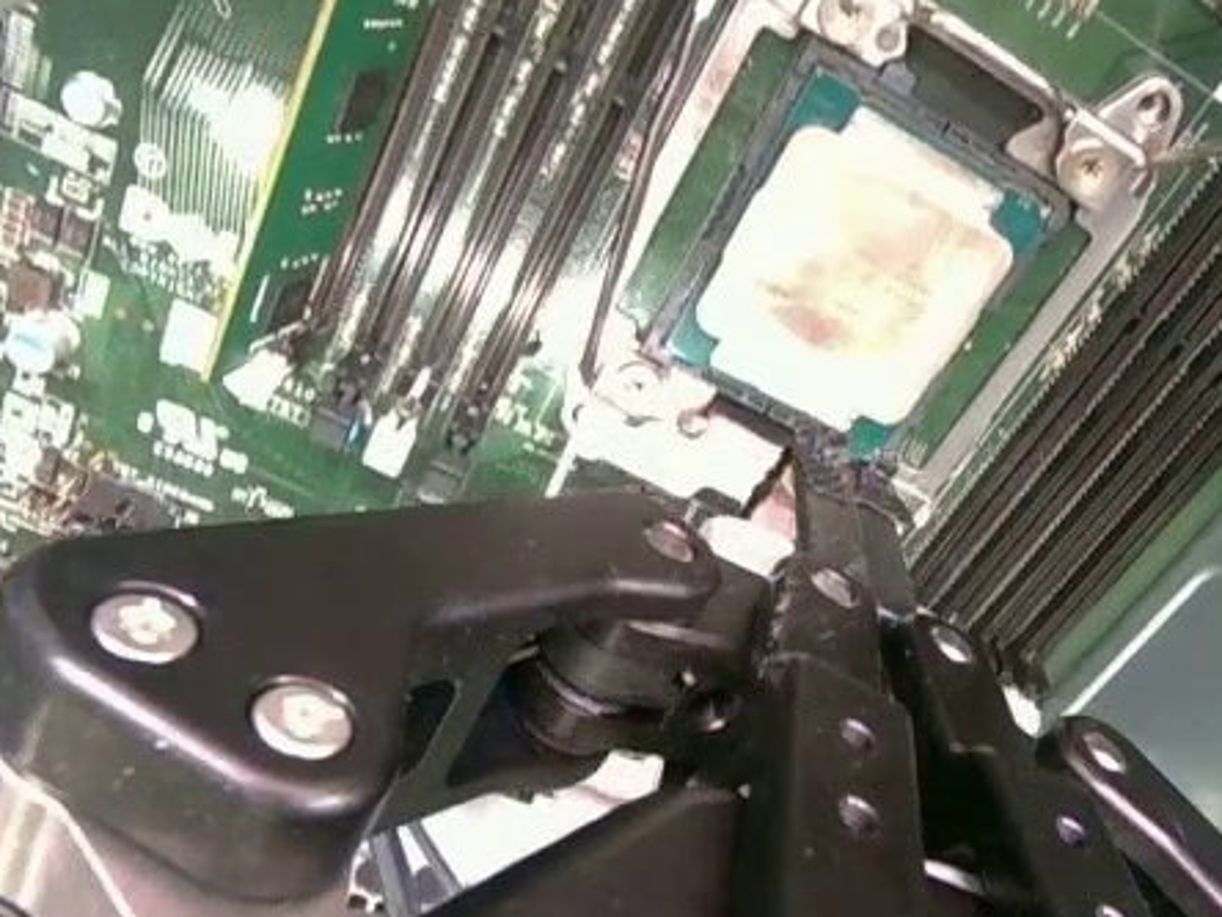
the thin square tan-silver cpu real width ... 0.043 metres.
